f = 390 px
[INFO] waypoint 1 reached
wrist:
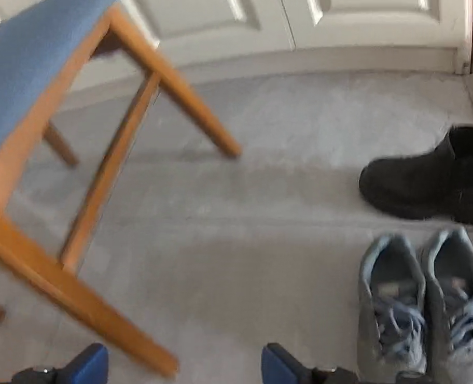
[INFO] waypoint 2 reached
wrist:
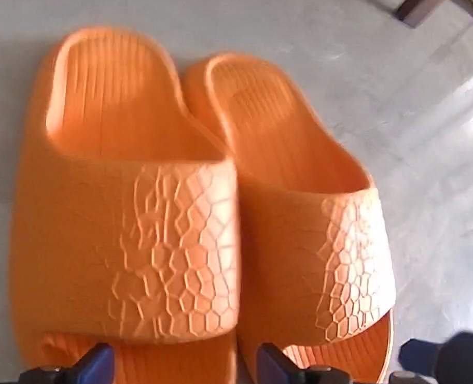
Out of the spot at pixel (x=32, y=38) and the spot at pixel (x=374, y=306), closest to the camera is the spot at pixel (x=374, y=306).
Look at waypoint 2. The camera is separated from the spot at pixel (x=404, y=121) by 34.4 centimetres.
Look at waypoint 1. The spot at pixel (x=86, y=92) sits 105.0 centimetres from the camera.
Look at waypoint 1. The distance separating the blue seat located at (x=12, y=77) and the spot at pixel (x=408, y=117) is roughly 67.9 centimetres.
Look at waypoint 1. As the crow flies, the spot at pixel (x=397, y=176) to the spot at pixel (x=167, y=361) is 43.8 centimetres.
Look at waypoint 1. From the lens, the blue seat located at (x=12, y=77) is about 33.1 centimetres away.
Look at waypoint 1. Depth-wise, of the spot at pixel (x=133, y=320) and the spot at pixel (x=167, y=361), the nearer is the spot at pixel (x=167, y=361).
